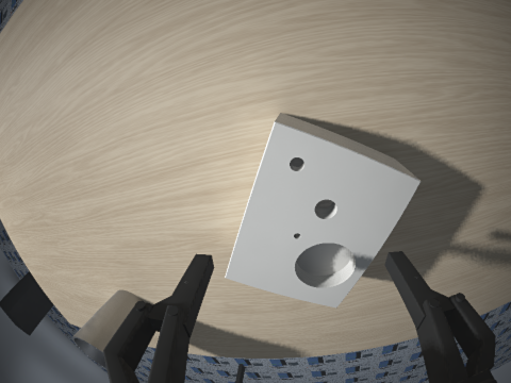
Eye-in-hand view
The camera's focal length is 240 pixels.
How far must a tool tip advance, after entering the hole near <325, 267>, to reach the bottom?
12 mm
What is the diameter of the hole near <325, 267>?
39 mm
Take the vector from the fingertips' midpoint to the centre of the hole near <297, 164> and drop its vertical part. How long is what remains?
44 mm
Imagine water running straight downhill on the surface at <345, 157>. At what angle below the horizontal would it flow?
0 degrees
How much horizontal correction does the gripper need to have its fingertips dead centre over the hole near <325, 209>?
22 mm
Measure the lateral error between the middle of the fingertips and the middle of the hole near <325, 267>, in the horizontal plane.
29 mm
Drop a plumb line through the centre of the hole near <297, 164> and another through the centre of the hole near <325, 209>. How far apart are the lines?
30 mm
